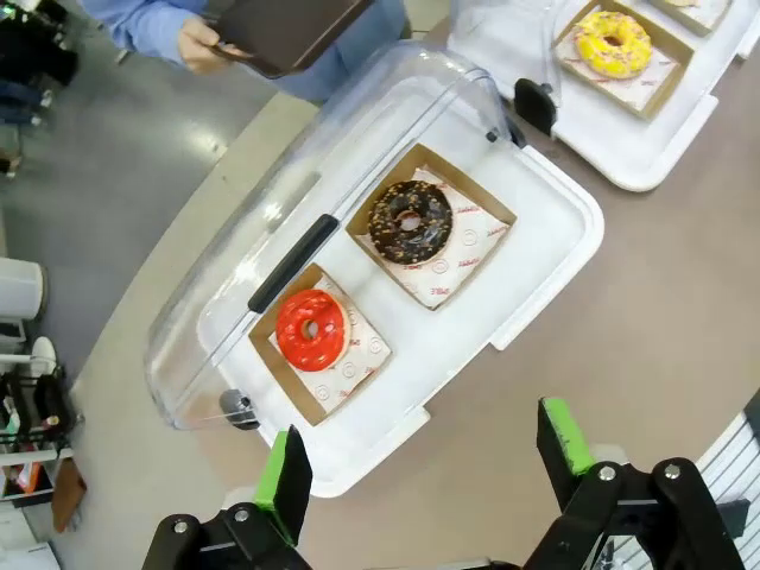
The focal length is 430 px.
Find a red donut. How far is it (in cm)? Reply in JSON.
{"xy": [312, 331], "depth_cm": 49.1}
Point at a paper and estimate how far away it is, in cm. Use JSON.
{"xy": [330, 385], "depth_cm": 49.4}
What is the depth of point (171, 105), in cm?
198.4
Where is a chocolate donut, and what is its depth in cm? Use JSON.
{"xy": [410, 216], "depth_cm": 45.1}
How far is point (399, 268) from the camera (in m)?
0.476
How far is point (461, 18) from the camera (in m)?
0.300
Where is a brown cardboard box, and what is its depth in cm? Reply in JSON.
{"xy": [444, 171], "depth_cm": 46.1}
